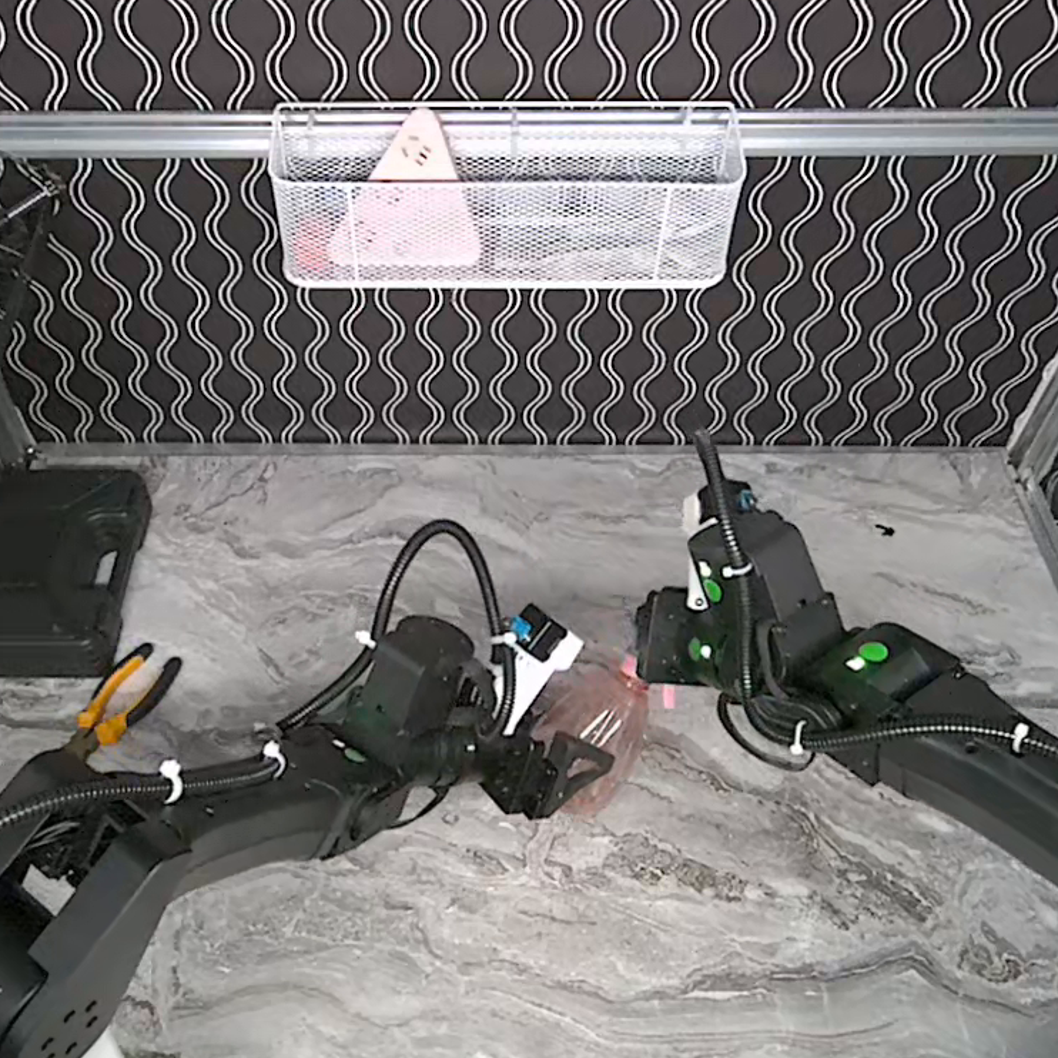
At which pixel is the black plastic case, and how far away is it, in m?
(32, 568), 1.058 m
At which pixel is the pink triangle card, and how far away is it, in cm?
(408, 208), 91.6 cm
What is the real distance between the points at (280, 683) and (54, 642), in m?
0.213
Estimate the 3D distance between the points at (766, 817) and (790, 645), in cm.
37.6
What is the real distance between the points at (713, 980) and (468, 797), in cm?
25.6
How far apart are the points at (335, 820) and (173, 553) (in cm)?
56.6
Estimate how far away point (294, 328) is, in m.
1.148
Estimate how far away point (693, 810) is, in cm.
95.4
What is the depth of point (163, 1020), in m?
0.844
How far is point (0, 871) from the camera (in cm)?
48.5
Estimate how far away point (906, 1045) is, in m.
0.831
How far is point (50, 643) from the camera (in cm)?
100.2
